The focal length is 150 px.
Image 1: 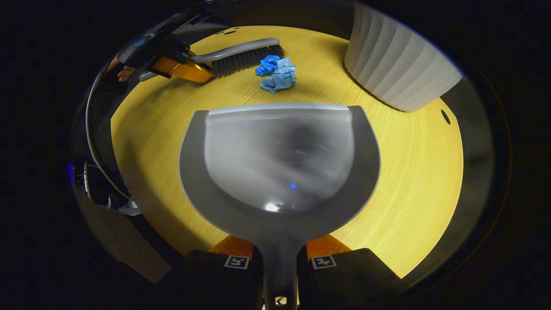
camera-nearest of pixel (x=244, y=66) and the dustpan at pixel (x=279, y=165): the dustpan at pixel (x=279, y=165)
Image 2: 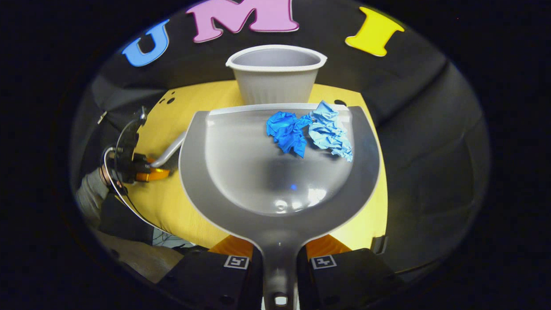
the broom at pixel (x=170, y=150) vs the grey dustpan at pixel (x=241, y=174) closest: the grey dustpan
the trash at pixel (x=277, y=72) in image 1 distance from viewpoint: 6.6in
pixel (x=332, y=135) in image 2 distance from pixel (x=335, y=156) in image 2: 1.1in
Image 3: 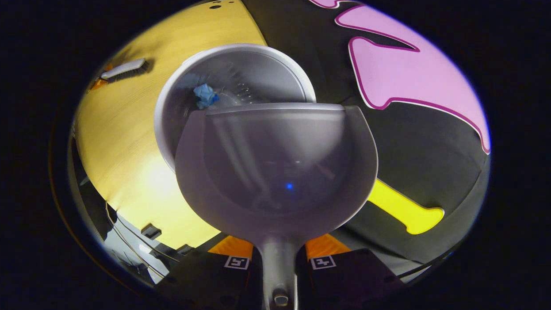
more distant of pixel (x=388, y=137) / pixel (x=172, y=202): pixel (x=172, y=202)
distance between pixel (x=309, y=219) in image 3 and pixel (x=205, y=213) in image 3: 3.8in
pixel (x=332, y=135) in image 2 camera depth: 6.0in
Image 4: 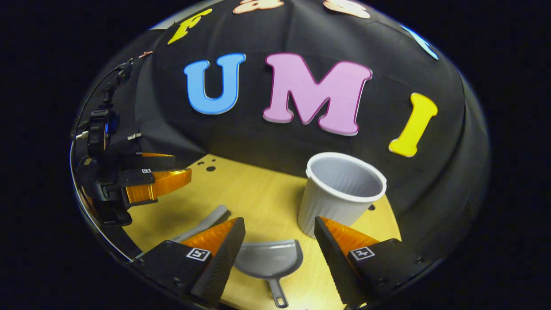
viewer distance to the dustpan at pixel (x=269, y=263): 9.7in
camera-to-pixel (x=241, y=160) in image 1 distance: 6.2in
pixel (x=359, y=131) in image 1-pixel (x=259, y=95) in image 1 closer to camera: pixel (x=359, y=131) in image 1
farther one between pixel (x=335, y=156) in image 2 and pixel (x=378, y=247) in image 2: pixel (x=378, y=247) in image 2
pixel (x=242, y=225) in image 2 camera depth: 4.4in
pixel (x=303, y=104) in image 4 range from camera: 16.5in
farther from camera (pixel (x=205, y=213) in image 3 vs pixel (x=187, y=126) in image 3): pixel (x=187, y=126) in image 3
